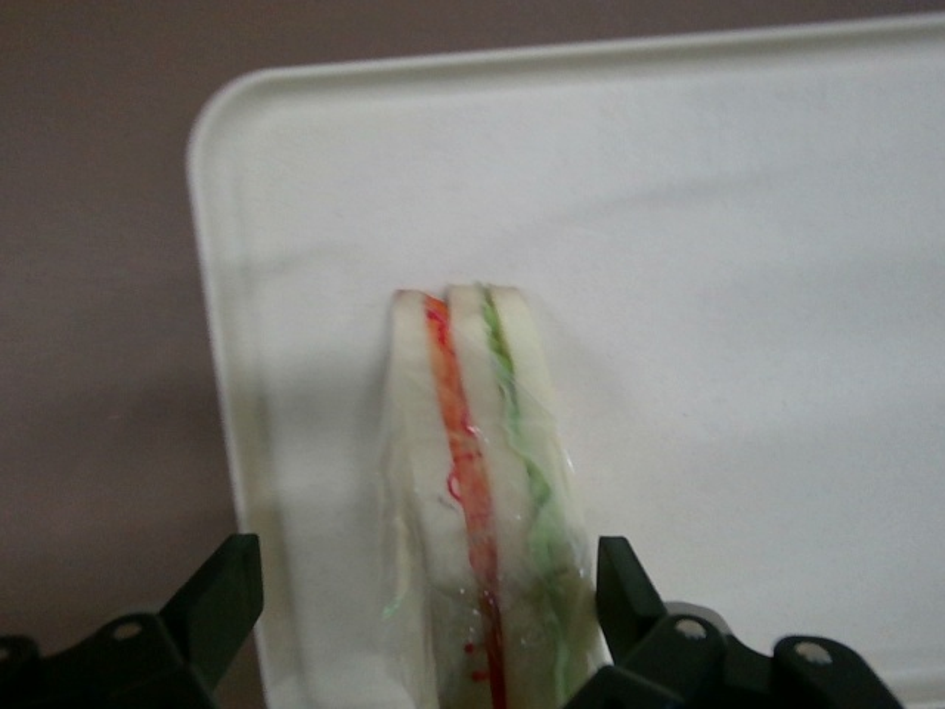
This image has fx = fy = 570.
lateral/vertical alignment correction for the sandwich near (473,488)
A. right: 1cm / down: 2cm
B. right: 1cm / up: 2cm
B. right: 1cm / up: 2cm

Q: fingertip offset to the tray near (739,223) in gripper frame?
A. left: 11cm / down: 9cm / forward: 7cm
B. right: 11cm / down: 9cm / forward: 7cm
C. right: 11cm / up: 9cm / forward: 7cm
D. left: 11cm / up: 9cm / forward: 7cm
C. right: 11cm / up: 9cm / forward: 7cm

